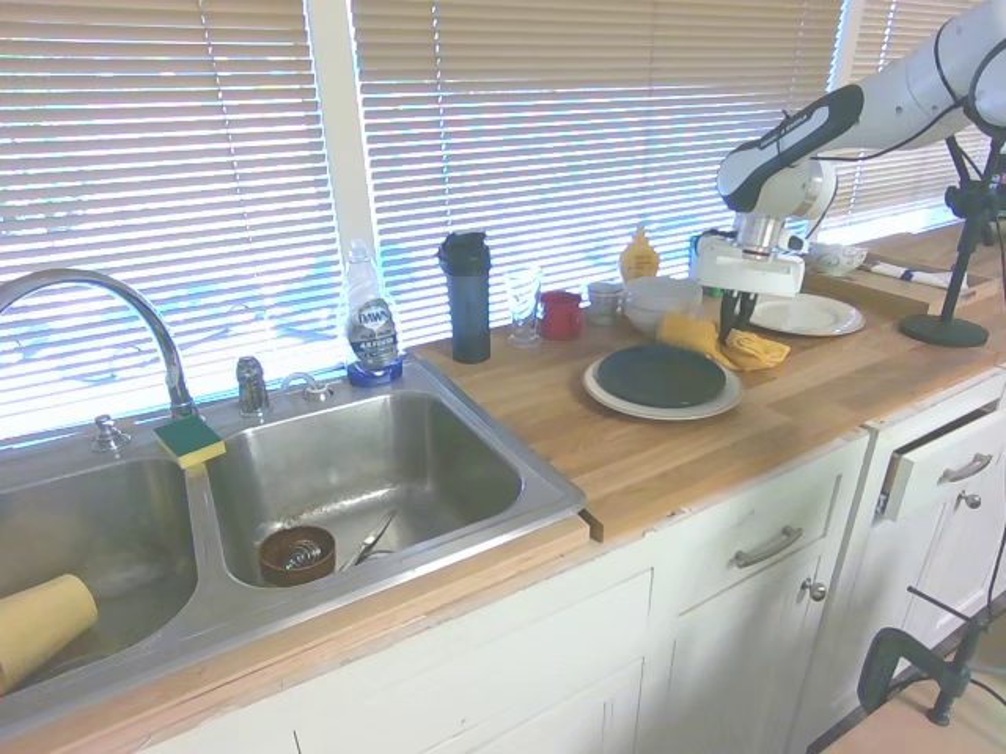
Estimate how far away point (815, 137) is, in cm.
78.9
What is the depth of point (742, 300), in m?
1.087
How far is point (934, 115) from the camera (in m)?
0.697
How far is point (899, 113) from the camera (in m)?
0.719
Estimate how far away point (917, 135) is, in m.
0.730
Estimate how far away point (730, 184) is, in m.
0.920
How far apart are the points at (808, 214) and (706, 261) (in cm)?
16.8
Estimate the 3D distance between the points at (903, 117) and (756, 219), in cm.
30.5
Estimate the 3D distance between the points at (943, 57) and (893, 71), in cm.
6.7
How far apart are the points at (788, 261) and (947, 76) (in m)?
0.421
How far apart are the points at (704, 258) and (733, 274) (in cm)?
6.0
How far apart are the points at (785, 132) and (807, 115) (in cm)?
3.6
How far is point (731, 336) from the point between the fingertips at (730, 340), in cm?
1.5
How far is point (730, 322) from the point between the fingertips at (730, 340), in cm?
3.7
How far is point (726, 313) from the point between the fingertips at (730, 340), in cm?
5.1
